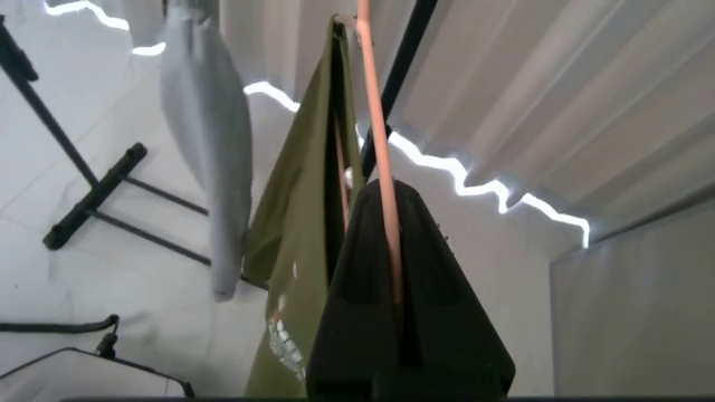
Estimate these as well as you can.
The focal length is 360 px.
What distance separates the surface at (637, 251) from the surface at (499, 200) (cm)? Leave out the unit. 50
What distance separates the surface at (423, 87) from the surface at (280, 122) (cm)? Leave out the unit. 55
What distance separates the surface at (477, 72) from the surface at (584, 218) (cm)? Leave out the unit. 81
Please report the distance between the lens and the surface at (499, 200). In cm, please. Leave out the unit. 148
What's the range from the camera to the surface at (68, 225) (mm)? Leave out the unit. 1014
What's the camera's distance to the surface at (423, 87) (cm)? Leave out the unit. 124
